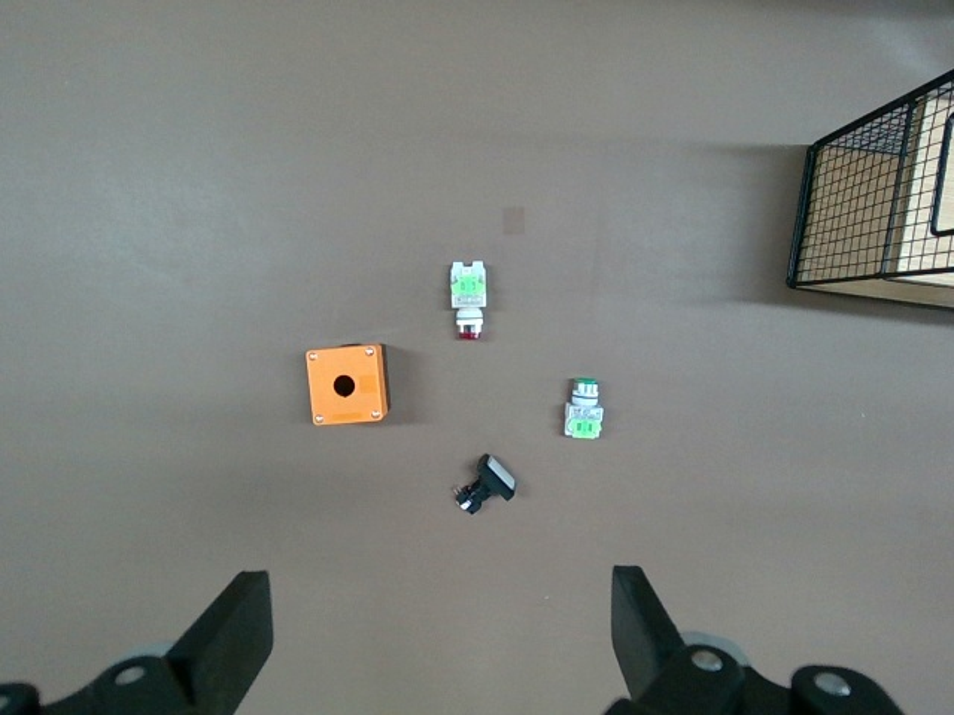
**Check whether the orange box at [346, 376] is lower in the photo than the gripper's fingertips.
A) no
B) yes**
A

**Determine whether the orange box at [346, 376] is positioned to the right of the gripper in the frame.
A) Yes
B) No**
B

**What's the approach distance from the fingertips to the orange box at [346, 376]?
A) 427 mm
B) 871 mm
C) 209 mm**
A

